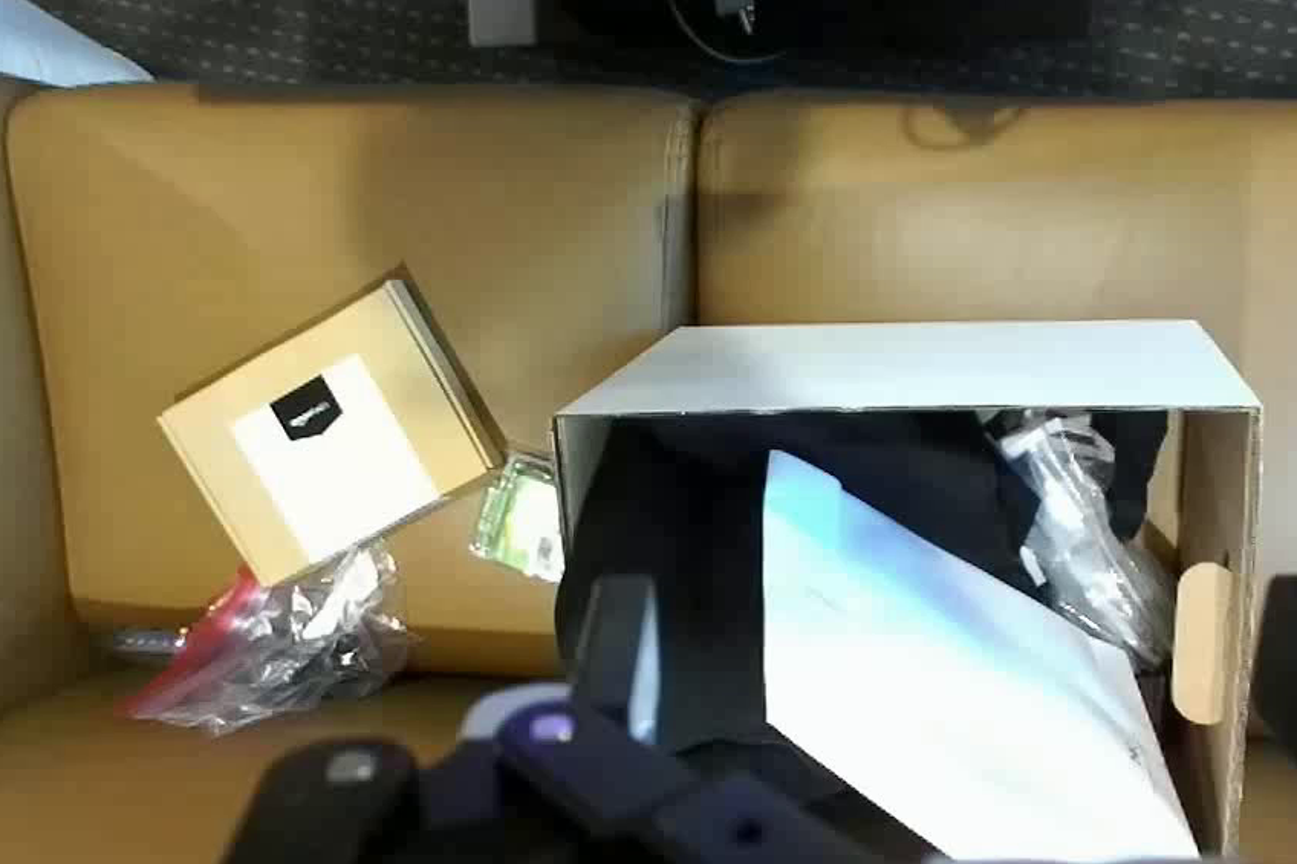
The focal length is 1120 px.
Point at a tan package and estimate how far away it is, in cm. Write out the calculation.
Location: (338, 430)
Edge pixels: (277, 345), (382, 530)
Apparent span = √((382 - 277)² + (530 - 345)²) = 213 px
Physical span ≈ 16.6 cm
Distance = focal length × physical span / apparent span = 1120 × 16.6 / 213 = 87.3 cm
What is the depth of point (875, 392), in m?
0.64
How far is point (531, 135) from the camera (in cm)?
87.7
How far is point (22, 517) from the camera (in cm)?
96.4
